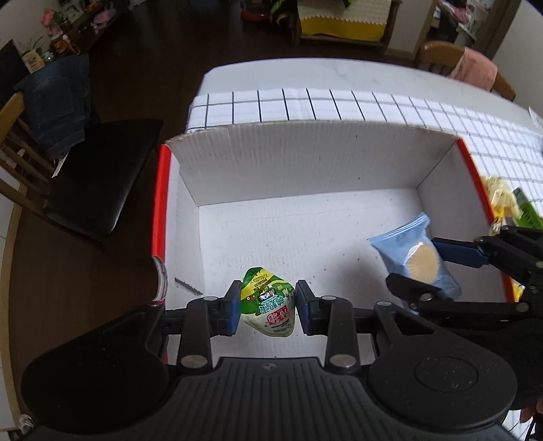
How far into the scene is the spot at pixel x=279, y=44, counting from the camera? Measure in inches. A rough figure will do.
62
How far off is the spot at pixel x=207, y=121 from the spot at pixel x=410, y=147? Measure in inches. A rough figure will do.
10
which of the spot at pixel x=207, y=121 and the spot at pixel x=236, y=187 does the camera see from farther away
spot at pixel x=207, y=121
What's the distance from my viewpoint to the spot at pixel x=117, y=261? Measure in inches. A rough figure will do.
39
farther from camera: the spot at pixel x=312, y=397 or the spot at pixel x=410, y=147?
spot at pixel x=410, y=147
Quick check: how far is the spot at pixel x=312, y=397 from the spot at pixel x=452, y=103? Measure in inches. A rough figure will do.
22
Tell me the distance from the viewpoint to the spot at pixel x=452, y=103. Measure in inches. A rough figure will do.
15
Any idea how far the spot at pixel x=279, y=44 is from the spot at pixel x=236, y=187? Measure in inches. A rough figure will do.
74
